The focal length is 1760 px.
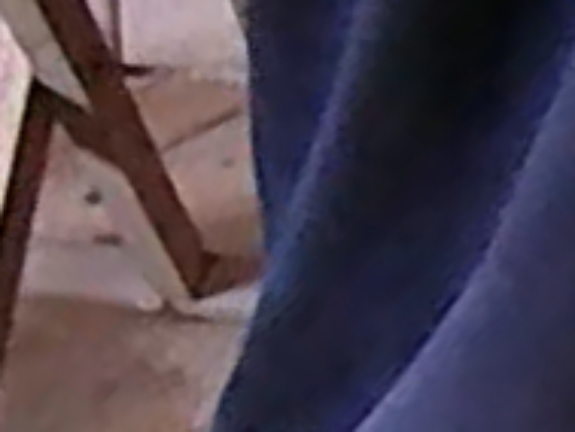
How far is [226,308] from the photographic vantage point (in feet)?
2.841

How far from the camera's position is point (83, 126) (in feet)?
2.406

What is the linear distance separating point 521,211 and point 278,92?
89 millimetres

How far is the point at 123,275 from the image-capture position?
0.875m

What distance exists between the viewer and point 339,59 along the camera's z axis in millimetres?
320

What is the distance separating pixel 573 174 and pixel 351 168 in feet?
0.211

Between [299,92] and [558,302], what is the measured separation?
3.29 inches

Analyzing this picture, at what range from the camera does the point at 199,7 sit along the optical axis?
1.069 m

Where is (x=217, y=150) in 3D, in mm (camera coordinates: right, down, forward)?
(-43, -41, 1105)

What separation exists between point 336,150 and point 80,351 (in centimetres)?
54.8

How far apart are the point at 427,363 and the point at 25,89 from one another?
44.9 centimetres

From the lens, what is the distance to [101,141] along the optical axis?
73.8 cm

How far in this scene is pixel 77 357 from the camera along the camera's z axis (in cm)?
86.2

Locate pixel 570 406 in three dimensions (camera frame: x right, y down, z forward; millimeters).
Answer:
(45, 30, 279)

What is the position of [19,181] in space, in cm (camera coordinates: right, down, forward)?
(-10.5, -1.4, 70.6)

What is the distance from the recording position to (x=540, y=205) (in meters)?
0.273

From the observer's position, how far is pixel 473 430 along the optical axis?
0.288 m
